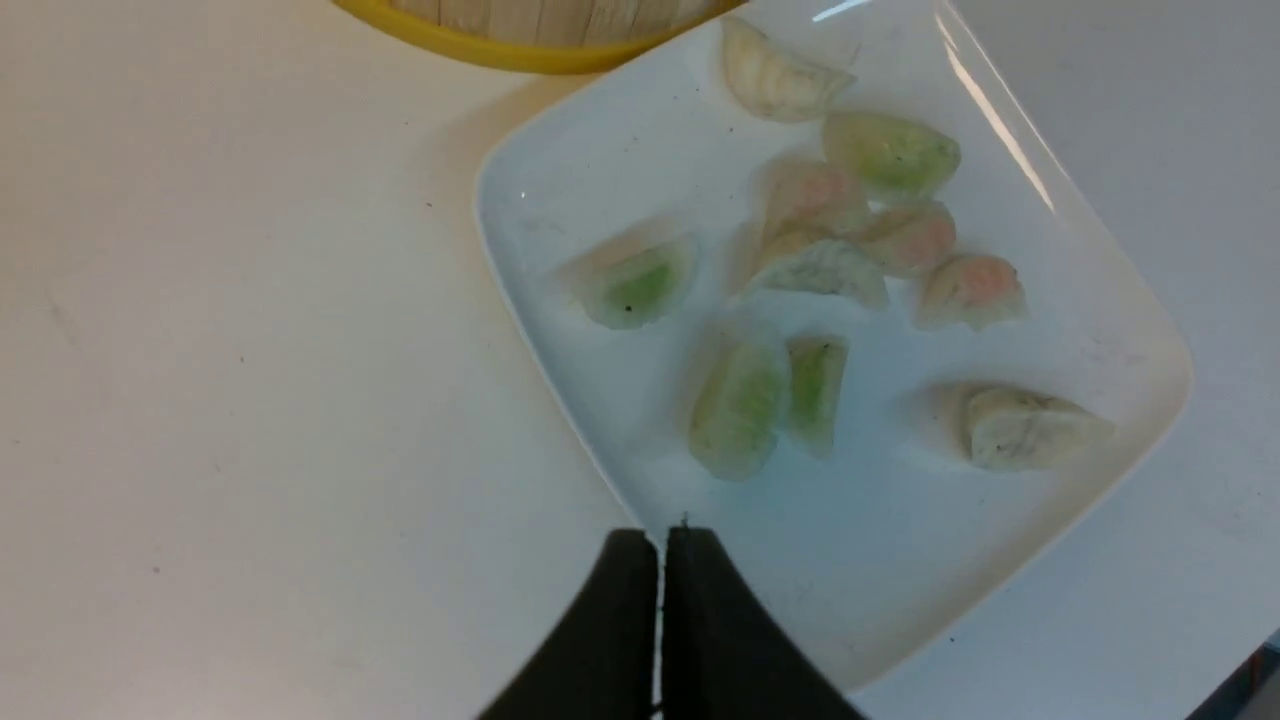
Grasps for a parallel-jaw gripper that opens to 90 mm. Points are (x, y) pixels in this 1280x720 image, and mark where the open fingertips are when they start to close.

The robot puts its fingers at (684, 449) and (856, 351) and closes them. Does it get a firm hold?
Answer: No

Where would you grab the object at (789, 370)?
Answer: [[652, 385], [870, 418]]

